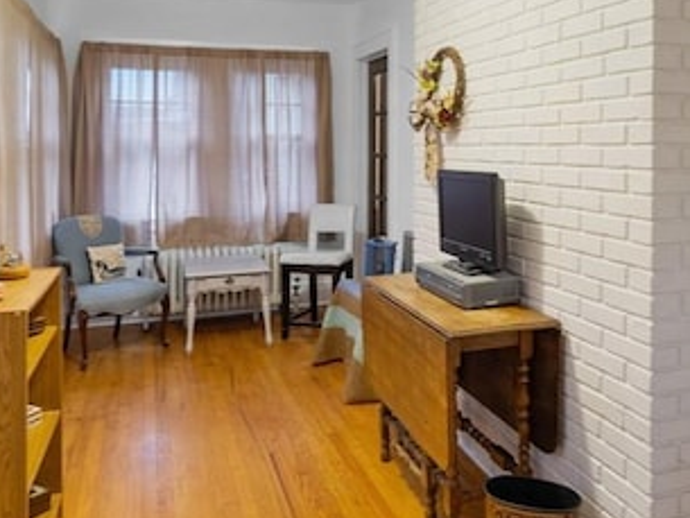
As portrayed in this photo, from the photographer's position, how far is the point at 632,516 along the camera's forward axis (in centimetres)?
196

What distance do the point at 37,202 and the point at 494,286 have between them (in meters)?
2.74

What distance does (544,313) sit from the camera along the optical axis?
230 cm

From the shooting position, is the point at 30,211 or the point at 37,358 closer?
the point at 37,358

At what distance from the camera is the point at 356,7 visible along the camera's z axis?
5184mm

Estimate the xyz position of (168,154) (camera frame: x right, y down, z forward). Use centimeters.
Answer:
(-134, -82, 507)

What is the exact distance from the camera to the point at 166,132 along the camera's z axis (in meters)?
5.04

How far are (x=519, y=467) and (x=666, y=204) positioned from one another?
1040 millimetres

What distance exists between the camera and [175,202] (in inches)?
202

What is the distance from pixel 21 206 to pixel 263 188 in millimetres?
2125

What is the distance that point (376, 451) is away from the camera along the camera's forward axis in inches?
121

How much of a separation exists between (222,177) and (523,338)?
11.3ft

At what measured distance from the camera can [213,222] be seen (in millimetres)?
5200

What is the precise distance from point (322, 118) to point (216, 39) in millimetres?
1033

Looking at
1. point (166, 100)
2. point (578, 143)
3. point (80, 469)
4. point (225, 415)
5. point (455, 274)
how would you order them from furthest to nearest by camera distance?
point (166, 100)
point (225, 415)
point (80, 469)
point (455, 274)
point (578, 143)

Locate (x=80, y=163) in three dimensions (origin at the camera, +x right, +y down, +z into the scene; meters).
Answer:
(-1.93, -0.72, 4.90)

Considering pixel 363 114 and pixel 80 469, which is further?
pixel 363 114

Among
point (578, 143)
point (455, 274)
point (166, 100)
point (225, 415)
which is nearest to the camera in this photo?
point (578, 143)

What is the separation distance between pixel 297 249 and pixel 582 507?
346cm

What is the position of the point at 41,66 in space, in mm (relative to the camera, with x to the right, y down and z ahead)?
(-1808, -1170, 3953)

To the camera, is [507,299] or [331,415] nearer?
[507,299]

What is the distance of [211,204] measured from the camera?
17.0 ft

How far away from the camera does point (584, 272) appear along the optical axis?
2069 millimetres
